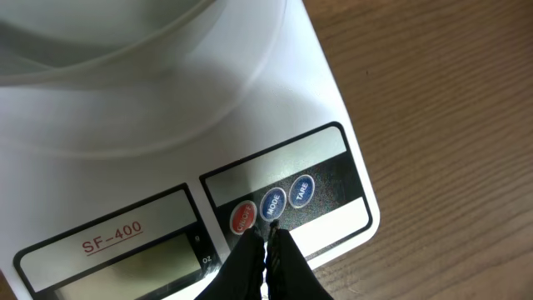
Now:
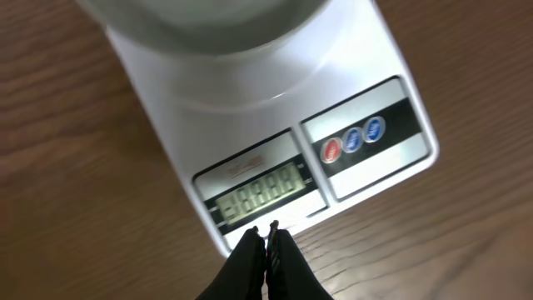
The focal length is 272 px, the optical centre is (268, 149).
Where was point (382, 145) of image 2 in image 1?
[312, 212]
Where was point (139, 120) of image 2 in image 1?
out of view
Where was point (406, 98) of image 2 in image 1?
[346, 153]
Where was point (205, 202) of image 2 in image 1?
[35, 294]
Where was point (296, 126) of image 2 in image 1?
[195, 182]
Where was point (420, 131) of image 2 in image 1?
[360, 196]
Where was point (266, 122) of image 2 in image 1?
[148, 175]
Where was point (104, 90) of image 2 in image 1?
out of view
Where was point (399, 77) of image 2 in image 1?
[337, 124]
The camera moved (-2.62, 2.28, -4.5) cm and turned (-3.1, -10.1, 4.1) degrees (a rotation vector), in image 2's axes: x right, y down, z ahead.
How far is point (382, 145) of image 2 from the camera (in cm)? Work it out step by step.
Same point in image 1: (312, 212)
Lens distortion: small
Without the rotation = (312, 212) rotated by (3.1, 10.1, -4.1) degrees = (367, 194)
Parallax in y = 194 - 145 = 49 px
Pixels from centre = 194 - 149 = 45 px
Depth = (focal length * move down - pixels from centre * move ahead) / parallax = (272 * 2.28 - 45 * (-4.5)) / 49 = (620.16 - (-202.5)) / 49 = 822.66 / 49 = 16.8 cm
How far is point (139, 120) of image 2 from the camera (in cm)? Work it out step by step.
Same point in image 1: out of view, so can't triangulate
Estimated depth ≈ 18.2 cm
